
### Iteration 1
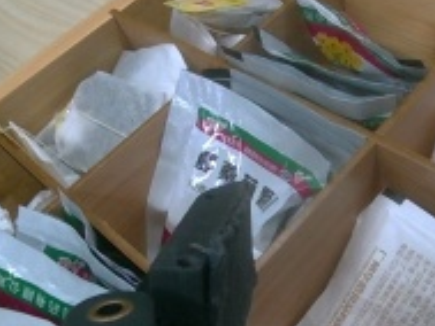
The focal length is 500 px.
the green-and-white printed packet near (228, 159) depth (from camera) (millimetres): 169
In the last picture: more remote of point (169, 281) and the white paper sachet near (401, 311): white paper sachet near (401, 311)

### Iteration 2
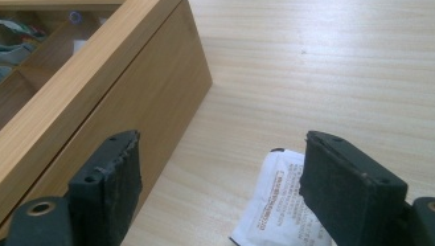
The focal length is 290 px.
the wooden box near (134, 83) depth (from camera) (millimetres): 148
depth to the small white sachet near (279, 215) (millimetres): 149
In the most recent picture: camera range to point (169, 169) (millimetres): 189
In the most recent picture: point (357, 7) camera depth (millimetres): 255
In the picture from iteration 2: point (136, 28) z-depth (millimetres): 146
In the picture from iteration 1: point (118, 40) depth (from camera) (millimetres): 234
